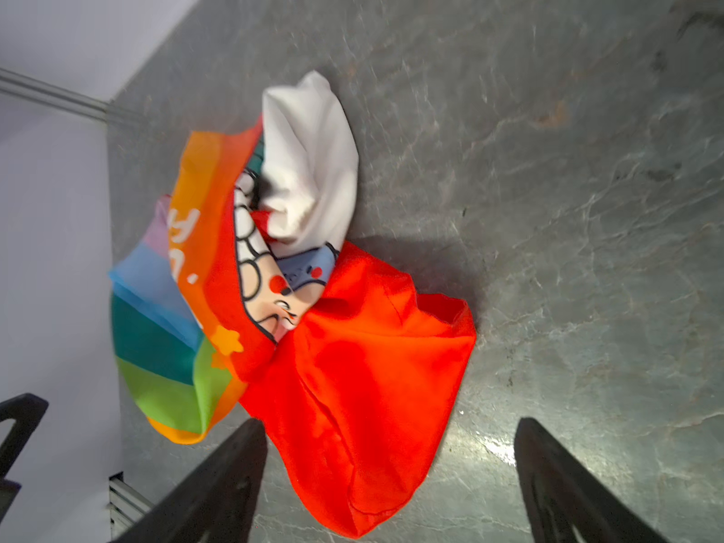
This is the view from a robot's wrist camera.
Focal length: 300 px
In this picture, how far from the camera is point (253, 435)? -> roughly 92 mm
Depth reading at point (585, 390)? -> roughly 173 mm
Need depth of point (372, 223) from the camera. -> roughly 266 mm
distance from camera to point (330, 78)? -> roughly 290 mm
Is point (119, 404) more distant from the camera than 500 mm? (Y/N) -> Y
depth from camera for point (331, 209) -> roughly 248 mm
